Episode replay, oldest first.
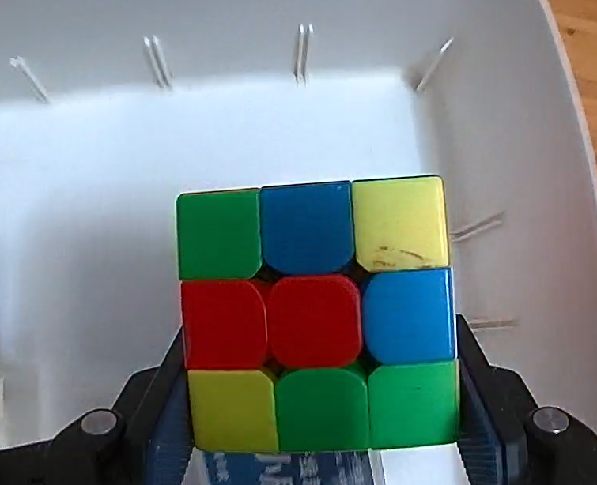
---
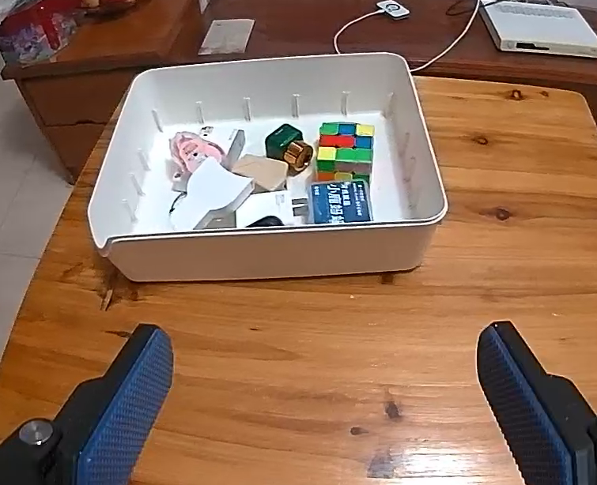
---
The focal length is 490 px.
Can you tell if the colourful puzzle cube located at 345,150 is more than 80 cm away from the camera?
nope

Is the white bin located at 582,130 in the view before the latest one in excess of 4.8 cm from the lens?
yep

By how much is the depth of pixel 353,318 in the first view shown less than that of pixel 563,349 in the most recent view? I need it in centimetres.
30 cm

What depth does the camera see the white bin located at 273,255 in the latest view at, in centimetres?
41 cm

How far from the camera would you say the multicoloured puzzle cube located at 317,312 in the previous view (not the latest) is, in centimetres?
9 cm

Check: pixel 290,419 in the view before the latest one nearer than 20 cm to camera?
yep

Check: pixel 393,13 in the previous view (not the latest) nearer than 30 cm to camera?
yep

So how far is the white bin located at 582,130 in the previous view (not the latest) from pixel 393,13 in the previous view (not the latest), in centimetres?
8 cm

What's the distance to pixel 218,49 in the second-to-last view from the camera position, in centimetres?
18 cm

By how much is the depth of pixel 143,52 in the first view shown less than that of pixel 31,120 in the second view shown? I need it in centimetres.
154 cm

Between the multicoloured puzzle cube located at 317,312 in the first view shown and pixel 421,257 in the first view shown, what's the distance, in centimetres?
2 cm

